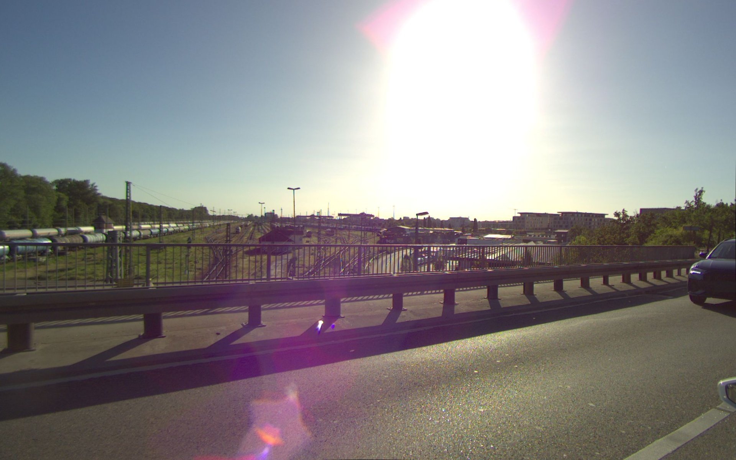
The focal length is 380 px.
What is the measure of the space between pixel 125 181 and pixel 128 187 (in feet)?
2.76

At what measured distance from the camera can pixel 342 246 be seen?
31.3ft

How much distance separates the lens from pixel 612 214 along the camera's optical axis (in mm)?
62479

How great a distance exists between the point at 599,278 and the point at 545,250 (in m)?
2.46

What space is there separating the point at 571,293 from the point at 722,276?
361cm

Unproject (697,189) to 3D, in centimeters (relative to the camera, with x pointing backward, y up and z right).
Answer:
(-6130, 669, 5308)

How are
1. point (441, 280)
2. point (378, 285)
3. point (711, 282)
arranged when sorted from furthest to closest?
1. point (711, 282)
2. point (441, 280)
3. point (378, 285)

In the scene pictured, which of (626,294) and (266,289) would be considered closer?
(266,289)

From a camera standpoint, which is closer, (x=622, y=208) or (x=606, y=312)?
(x=606, y=312)

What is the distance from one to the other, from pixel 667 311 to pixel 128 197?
59190 millimetres

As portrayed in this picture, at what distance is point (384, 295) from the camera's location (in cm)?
806

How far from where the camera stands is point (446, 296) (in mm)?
7671

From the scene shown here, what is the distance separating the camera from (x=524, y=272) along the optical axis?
347 inches

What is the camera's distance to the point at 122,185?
51.6 m

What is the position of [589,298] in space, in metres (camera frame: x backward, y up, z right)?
(-8.94, -1.49, 5.18)

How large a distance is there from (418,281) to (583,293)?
5.12 metres

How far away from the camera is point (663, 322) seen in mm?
6679

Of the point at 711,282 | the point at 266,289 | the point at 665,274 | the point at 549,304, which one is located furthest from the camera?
the point at 665,274

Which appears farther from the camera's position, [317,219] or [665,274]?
[317,219]

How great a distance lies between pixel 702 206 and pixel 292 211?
55.6 meters

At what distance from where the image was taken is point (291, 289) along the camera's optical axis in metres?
5.71

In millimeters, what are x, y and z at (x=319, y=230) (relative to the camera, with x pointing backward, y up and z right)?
(-60365, 382, -8210)

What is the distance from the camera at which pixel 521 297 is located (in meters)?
8.51
